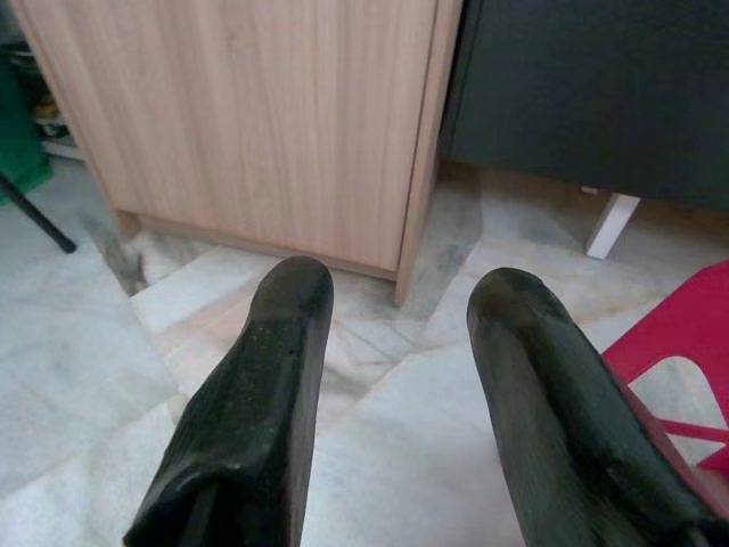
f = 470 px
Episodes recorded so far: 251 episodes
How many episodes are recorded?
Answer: 251 episodes
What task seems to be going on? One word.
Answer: Unclear
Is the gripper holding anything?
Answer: No, nothing visible.
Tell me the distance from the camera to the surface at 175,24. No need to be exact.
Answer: 22 inches
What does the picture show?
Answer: Two dark gripper fingers point over a marble-look floor towards a pale wood cabinet, with a dark piece of furniture and a red plastic item on the right.
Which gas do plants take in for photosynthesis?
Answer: Carbon dioxide
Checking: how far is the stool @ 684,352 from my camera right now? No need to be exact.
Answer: 14 inches
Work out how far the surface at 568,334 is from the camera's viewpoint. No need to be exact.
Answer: 3 inches
